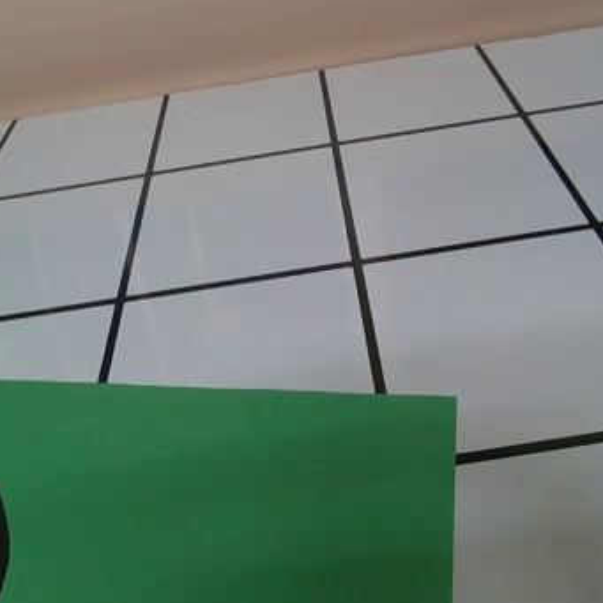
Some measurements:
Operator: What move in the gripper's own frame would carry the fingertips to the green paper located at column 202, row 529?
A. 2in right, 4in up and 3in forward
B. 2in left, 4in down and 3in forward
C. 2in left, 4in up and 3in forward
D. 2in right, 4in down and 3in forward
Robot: B.
